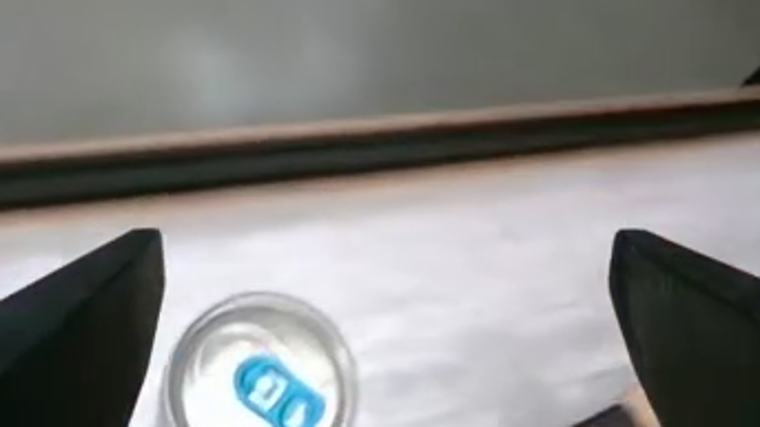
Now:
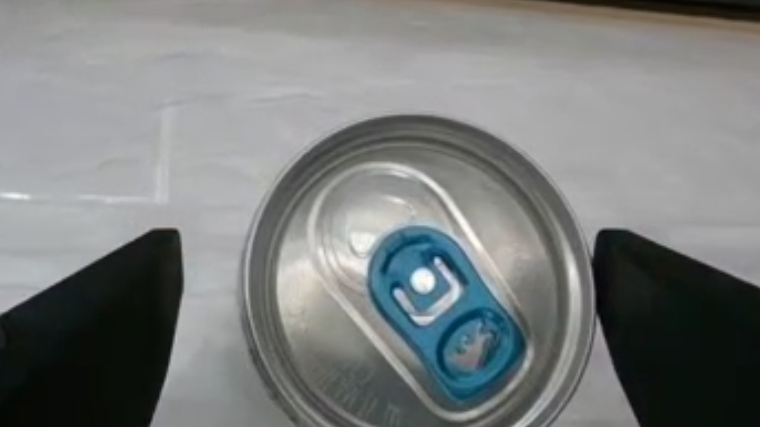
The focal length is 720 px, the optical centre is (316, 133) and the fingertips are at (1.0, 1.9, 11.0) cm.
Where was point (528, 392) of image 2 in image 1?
out of view
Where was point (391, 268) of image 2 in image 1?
[246, 380]
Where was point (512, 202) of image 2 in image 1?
[307, 332]
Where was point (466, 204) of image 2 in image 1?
[284, 339]
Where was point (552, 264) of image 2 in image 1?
[333, 361]
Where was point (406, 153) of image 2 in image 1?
[247, 316]
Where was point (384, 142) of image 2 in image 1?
[232, 313]
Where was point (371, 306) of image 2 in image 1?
[239, 404]
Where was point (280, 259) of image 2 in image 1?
[183, 391]
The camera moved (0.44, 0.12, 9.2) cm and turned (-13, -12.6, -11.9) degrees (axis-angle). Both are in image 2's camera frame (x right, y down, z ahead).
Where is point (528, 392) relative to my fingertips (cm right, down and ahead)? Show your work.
In image 1: out of view, so can't triangulate
Depth by eye ≈ 10.0 cm
Right of the camera = (x − centre x) × depth / focal length = (528 − 316) × 10.0 / 720 = 2.9 cm
Down from the camera = (y − centre y) × depth / focal length = (392 − 133) × 10.0 / 720 = 3.6 cm
From the fingertips = (right, down, depth) − fingertips = (2.9, 3.6, 10.0) − (1.0, 1.9, 11.0) = (1.9, 1.7, -1.0) cm
Would closing now pinch that exact spot? maybe
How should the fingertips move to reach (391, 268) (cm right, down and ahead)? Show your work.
In image 1: (246, 380)
Lens distortion: small
Without the rotation = (246, 380) rotated by (13, 12.6, 11.9) degrees = (373, 205)
Disparity in y = 205 − 268 = -63 px
Pixels from centre = 205 − 133 = 72 px
Depth = (focal length × move down − pixels from centre × move ahead) / disparity = (720 × 0.12 − 72 × 9.2) / (-63) = (86.4 − 662.4) / (-63) = -576 / (-63) = 9.1 cm
Right of the camera = (x − centre x) × depth / focal length = (391 − 316) × 9.1 / 720 = 0.9 cm
Down from the camera = (y − centre y) × depth / focal length = (268 − 133) × 9.1 / 720 = 1.7 cm
From the fingertips = (right, down, depth) − fingertips = (0.9, 1.7, 9.1) − (1.0, 1.9, 11.0) = (-0.1, -0.2, -1.9) cm
Would closing now pinch that exact spot? yes
